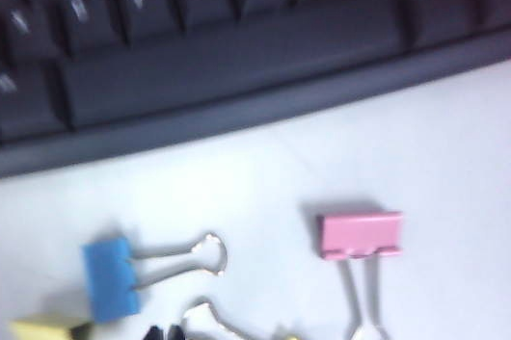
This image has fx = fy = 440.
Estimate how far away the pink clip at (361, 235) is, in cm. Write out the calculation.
Actual size ≈ 2.5 cm
Edge pixels: (322, 238), (398, 234)
Size in pixels = √((398 - 322)² + (238 - 234)²) = 76 px
Distance from the camera = focal length × actual size / size in pixels = 440 × 2.5 / 76 = 14.5 cm
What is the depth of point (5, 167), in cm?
14.4
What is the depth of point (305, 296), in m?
0.150
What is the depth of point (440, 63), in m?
0.148
